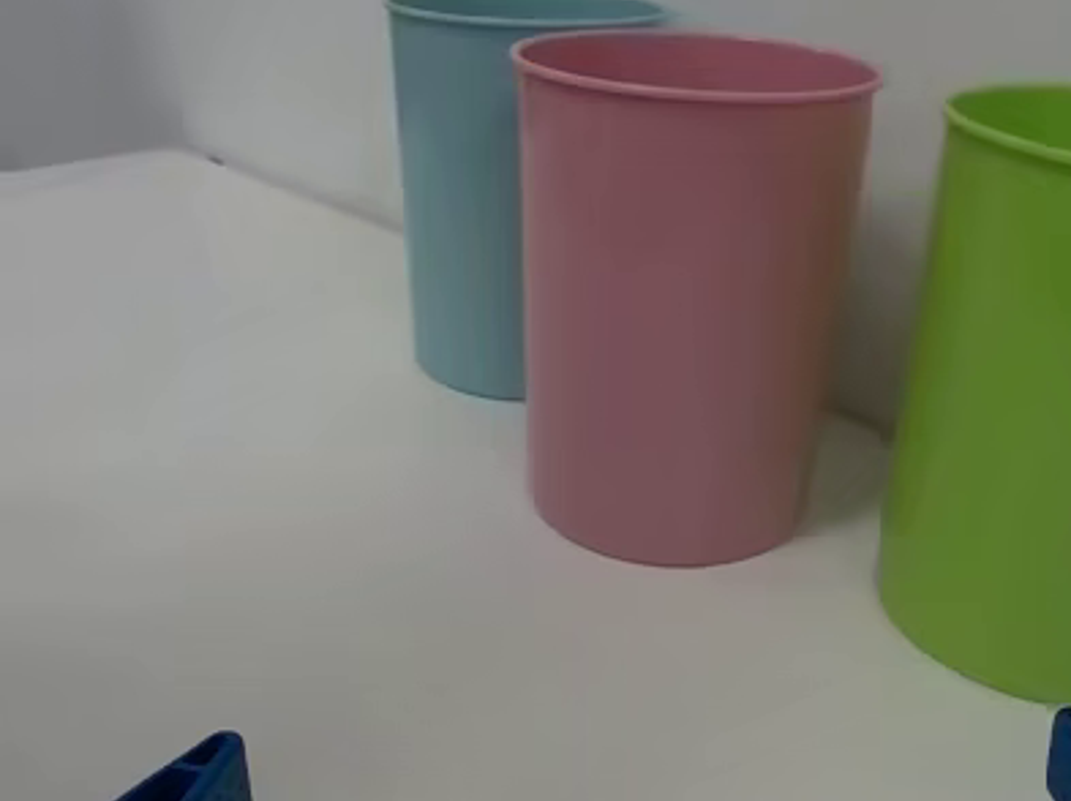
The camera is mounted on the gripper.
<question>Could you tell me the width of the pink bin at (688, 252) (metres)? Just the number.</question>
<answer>0.14</answer>
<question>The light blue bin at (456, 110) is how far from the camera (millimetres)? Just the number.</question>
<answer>577</answer>
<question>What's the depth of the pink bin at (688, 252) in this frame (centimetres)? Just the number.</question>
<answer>44</answer>
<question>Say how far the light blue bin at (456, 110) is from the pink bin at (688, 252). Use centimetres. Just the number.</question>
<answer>21</answer>
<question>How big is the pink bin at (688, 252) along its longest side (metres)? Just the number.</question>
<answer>0.27</answer>
